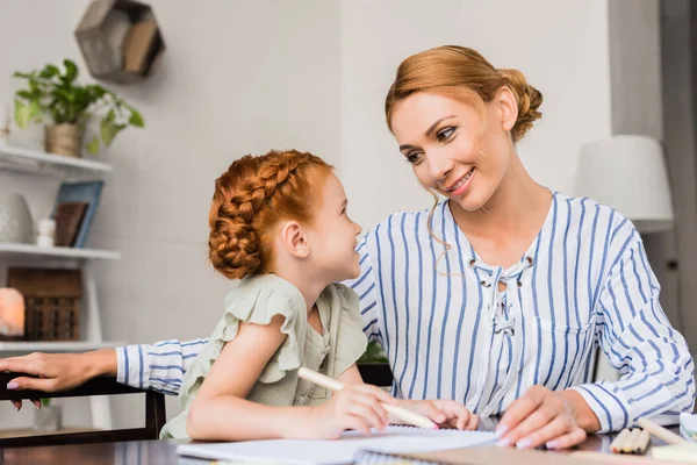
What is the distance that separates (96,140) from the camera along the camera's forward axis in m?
3.06

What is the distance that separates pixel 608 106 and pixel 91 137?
207cm

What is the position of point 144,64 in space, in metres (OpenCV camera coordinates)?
(-0.80, -0.66, 3.33)

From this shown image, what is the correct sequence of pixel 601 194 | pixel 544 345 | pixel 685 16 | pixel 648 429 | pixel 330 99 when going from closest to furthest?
pixel 648 429 < pixel 544 345 < pixel 601 194 < pixel 330 99 < pixel 685 16

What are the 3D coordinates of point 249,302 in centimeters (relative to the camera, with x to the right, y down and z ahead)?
(-13, 9, 108)

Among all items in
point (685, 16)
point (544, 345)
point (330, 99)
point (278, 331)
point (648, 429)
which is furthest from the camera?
point (685, 16)

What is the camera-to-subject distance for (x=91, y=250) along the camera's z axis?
3010 millimetres

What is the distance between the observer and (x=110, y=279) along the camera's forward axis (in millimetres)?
3293

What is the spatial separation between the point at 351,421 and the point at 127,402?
2.69 m

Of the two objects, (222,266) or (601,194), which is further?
(601,194)

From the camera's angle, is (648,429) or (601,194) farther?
(601,194)

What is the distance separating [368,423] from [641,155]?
2.50 metres

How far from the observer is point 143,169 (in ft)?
11.3

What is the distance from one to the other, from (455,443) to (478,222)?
84 centimetres

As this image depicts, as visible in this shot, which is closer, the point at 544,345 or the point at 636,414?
the point at 636,414

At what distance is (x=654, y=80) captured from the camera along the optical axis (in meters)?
3.71

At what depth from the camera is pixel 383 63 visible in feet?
14.1

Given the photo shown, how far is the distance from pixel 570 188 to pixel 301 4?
1.69m

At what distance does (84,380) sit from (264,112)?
2.92 m

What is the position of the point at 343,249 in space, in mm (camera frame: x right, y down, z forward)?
(-8, 24, 1218)

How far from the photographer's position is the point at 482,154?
1465 mm

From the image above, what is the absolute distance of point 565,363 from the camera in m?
1.50

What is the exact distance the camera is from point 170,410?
139 inches
